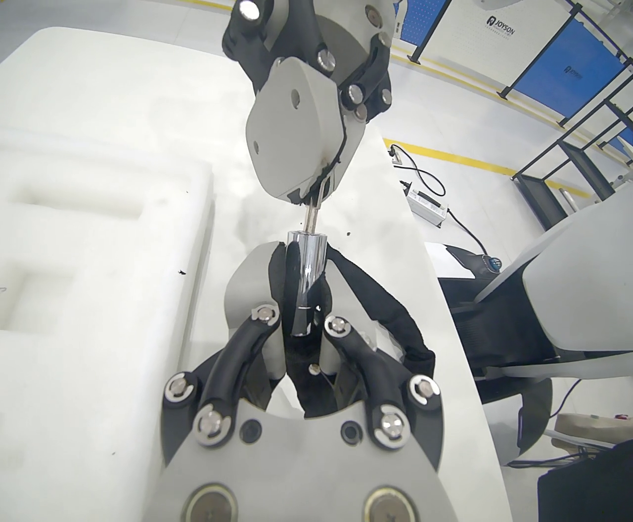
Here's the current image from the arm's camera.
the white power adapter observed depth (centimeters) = 124.4
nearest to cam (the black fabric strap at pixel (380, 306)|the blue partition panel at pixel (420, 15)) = black fabric strap
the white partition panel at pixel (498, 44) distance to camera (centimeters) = 236.0
